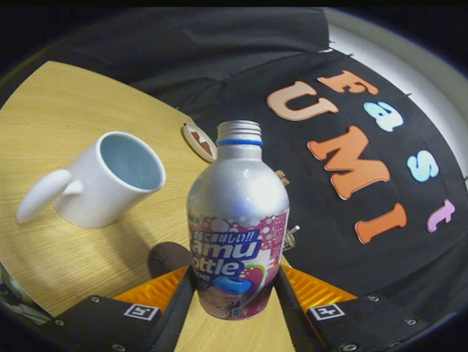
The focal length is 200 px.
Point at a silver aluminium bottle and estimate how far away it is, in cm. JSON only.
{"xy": [237, 205], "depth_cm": 10.1}
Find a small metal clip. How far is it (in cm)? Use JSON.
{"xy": [290, 236], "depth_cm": 65.2}
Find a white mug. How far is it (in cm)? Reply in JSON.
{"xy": [104, 180], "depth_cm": 13.2}
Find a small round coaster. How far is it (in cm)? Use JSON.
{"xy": [199, 141], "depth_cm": 64.5}
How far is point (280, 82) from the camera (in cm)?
80.2
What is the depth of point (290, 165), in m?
0.852
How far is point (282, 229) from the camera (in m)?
0.118
